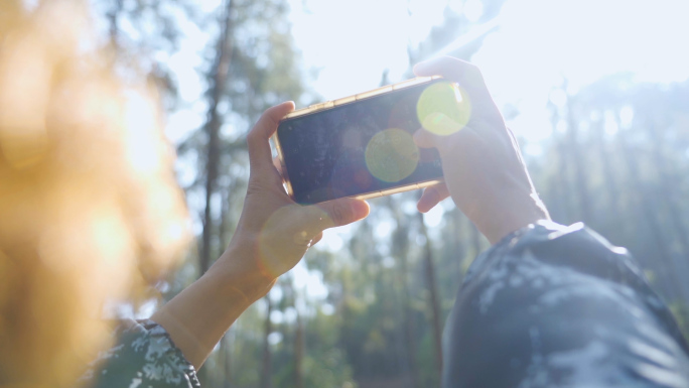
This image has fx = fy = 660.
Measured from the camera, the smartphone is 20 in away.
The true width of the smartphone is 3 in.
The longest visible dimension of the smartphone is 6 in.
